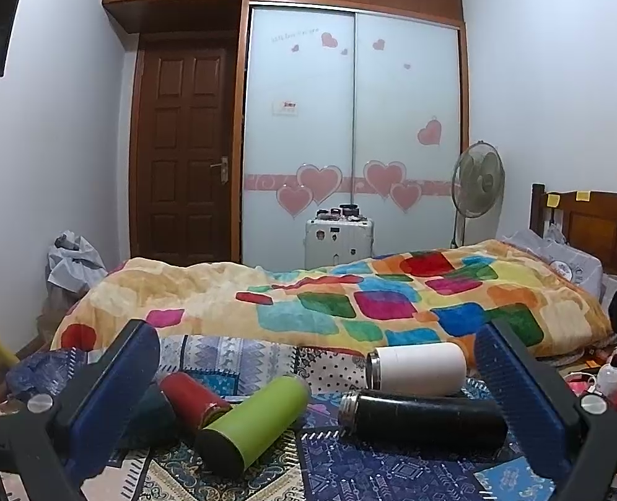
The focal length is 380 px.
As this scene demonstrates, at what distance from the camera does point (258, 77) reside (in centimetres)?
219.4

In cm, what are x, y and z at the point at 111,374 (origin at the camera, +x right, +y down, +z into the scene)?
(-5.0, 3.3, 8.5)

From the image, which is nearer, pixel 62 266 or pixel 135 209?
pixel 62 266

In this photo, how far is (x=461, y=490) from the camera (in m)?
0.33

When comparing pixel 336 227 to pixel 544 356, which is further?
pixel 336 227

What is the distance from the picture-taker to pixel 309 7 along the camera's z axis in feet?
6.92

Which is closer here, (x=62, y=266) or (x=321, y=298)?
(x=321, y=298)

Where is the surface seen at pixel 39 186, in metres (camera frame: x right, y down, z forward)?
(-1.364, -0.286, 1.561)

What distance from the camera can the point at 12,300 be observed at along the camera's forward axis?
1313mm

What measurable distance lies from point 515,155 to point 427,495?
2.03 metres

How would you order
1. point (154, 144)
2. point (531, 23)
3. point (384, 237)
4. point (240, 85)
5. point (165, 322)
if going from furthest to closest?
point (154, 144)
point (384, 237)
point (240, 85)
point (531, 23)
point (165, 322)

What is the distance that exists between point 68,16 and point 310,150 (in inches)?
68.08

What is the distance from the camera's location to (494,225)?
2.14 meters

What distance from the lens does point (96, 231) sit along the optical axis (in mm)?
2372

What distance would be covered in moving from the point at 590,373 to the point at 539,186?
1.14m

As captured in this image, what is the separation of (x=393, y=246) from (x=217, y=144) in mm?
1525

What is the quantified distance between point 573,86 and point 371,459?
1.78 metres

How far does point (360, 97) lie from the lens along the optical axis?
7.465 feet

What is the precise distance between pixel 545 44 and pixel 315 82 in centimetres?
140.9

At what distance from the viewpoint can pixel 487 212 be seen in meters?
2.03

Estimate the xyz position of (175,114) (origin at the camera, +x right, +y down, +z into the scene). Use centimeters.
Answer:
(-105.5, -104.2, 272.0)

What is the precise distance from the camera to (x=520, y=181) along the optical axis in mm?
1859

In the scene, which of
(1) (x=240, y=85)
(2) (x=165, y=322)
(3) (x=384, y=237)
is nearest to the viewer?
(2) (x=165, y=322)
